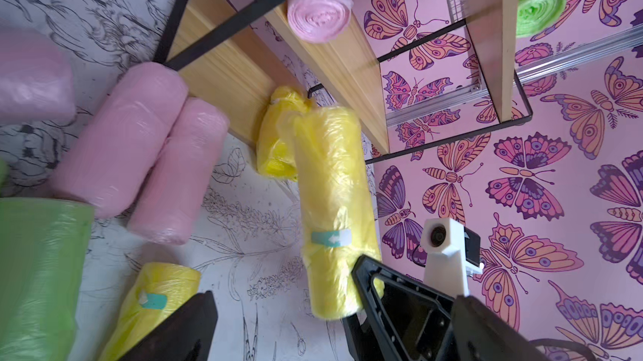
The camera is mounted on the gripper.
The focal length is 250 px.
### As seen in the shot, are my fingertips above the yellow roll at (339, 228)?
no

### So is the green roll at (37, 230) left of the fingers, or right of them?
left

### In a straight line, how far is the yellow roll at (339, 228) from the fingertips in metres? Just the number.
0.073

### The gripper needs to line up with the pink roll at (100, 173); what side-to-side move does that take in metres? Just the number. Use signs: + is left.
0.179

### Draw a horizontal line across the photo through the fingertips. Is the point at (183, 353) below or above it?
below

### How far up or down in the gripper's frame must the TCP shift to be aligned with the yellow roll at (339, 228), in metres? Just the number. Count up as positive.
-0.022

